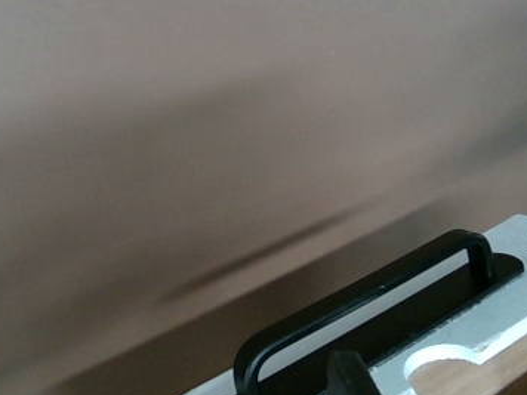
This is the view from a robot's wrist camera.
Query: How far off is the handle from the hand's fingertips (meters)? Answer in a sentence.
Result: The handle lies roughly 0.132 meters from the fingertips.
